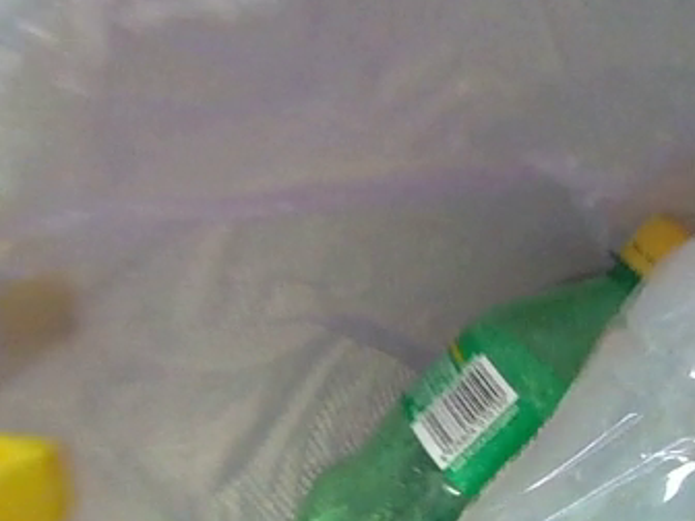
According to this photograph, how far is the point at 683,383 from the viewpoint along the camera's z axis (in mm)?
176

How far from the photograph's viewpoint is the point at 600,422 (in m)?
0.19

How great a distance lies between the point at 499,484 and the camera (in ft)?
0.68

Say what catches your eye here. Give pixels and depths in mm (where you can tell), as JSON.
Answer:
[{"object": "lavender bag", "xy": [360, 77]}, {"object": "green bottle", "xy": [474, 428], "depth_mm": 232}, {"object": "clear bottle", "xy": [671, 408]}]

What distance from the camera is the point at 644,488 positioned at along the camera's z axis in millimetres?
175

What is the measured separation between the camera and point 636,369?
0.18m
